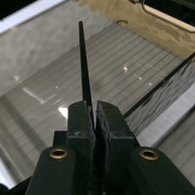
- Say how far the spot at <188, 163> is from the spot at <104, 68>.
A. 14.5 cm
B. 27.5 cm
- A.
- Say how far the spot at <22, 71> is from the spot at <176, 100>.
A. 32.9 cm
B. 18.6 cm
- B.
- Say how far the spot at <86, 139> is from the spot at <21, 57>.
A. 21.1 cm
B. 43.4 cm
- A.
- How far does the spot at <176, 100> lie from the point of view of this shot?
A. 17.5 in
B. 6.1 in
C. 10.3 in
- C.
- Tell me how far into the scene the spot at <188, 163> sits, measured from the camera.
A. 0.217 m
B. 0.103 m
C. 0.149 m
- A.
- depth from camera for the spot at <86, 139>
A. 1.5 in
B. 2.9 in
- B.
